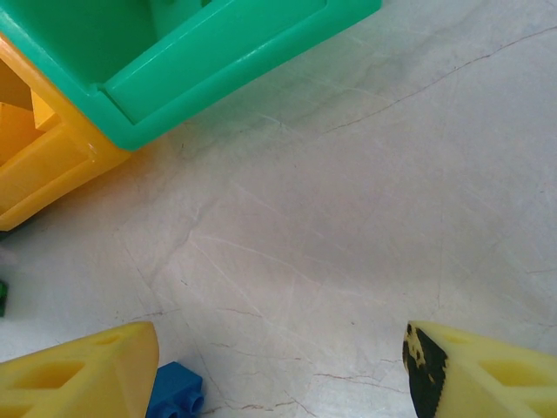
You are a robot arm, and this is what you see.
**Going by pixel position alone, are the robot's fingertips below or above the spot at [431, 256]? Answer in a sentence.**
The robot's fingertips appear below the spot at [431, 256] in the frame.

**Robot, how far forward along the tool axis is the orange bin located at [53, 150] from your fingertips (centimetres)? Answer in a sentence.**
Ignoring sideways offset, the orange bin located at [53, 150] is ahead of the fingertips along the approach axis by 8.9 cm.

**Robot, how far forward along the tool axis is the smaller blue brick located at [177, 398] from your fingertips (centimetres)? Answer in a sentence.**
Ignoring sideways offset, the smaller blue brick located at [177, 398] is ahead of the fingertips along the approach axis by 3.0 cm.

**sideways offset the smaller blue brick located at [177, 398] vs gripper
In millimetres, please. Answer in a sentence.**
The lateral move that lines the hand up with the smaller blue brick located at [177, 398] is 45 mm left.

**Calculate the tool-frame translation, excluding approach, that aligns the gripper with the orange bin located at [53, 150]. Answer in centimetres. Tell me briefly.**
You'd move 10.7 cm left and 2.7 cm up.

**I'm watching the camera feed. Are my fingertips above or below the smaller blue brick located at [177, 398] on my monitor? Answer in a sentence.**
The fingertips appear above the smaller blue brick located at [177, 398] in the picture.

